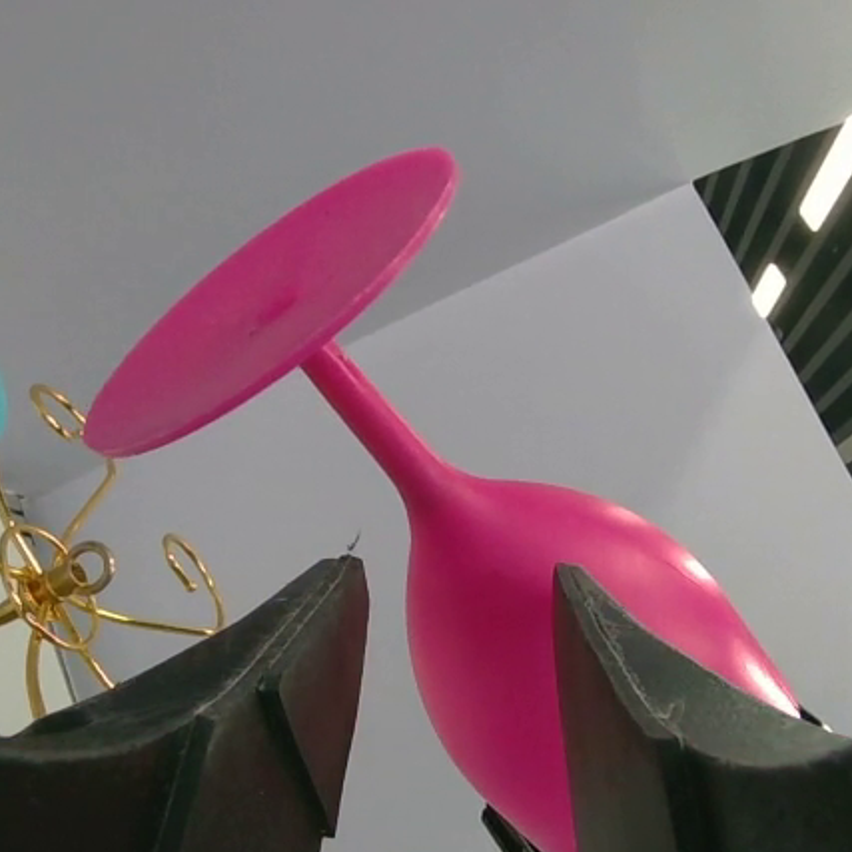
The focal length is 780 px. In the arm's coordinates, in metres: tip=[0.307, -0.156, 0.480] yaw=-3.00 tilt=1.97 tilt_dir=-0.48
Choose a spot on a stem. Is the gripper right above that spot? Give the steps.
Stem: at (420, 473)
Where the gripper would land: (455, 571)
Error right in the picture ≈ -0.020 m
Error up in the picture ≈ 0.006 m
Picture right, in the arm's axes = (cos(yaw), sin(yaw)) = (cos(-3.00), sin(-3.00)) = (-0.990, -0.141)
Picture up, in the arm's axes = (-sin(yaw), cos(yaw)) = (0.141, -0.990)
Move = error right · picture right + error up · picture up = -0.020 · (-0.990, -0.141) + 0.006 · (0.141, -0.990) = (0.021, -0.003) m
Target = tip + move = (0.307, -0.156) + (0.021, -0.003) = (0.328, -0.159) m
Length of the move = √(0.021² + (-0.003)²) = 0.021 m
Lined up (within 0.02 m)? 0.021 ≥ 0.02, so no
